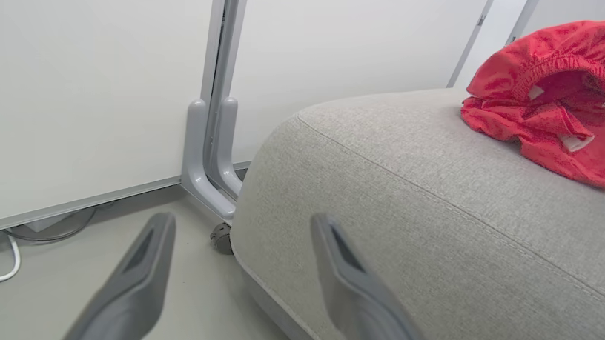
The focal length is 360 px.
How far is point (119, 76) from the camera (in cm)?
55.8
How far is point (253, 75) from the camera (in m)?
0.739
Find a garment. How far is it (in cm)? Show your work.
Pixel: (561, 90)
Edges: (548, 168), (598, 21)
Size in the image = sqrt((598 - 548)^2 + (168 - 21)^2) = 155 px
Actual size: about 14.9 cm
Depth = focal length * actual size / size in the image = 360 * 14.9 / 155 = 34.6 cm
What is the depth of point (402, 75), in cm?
113.5
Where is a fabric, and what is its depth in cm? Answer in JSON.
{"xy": [557, 281], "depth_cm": 25.7}
